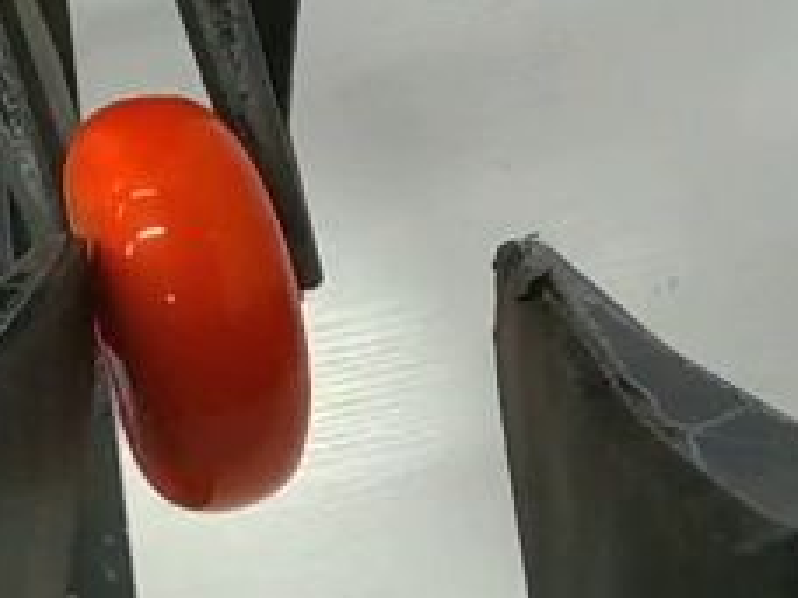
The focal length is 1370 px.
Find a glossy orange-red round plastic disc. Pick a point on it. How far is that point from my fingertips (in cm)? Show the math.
Where the fingertips would meet: pixel (297, 267), depth ≈ 14.9 cm
Glossy orange-red round plastic disc: pixel (169, 211), depth ≈ 14.3 cm
Forward = object depth − fingertip depth = 14.3 − 14.9 = -0.6 cm
Right of the fingertips ≈ -1.3 cm
Down from the fingertips ≈ -0.7 cm
Distance = √(forward² + right² + down²) = √((-0.6)² + (-1.3)² + (-0.7)²) = 1.6 cm
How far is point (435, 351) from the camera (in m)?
0.44
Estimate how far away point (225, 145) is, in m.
0.15
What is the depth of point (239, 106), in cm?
17.0
